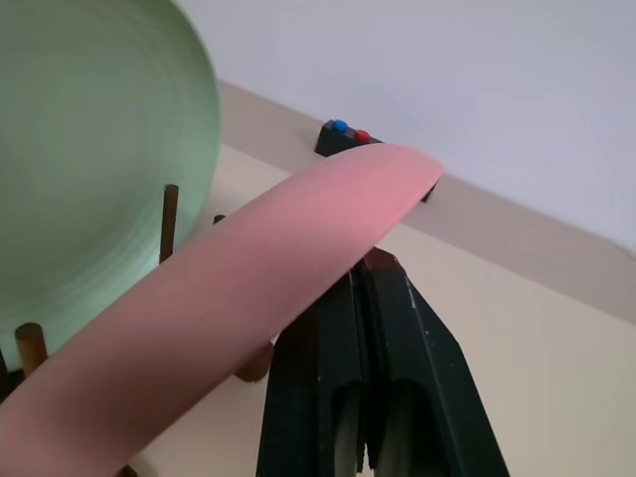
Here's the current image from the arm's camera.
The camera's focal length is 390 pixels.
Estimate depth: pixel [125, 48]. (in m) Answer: 0.185 m
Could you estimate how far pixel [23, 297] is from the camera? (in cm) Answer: 19.8 cm
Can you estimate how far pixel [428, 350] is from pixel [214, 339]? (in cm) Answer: 3.5 cm
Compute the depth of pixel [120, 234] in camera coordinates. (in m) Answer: 0.234 m
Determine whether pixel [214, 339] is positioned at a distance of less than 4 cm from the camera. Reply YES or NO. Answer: NO
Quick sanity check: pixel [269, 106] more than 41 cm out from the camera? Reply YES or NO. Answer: YES
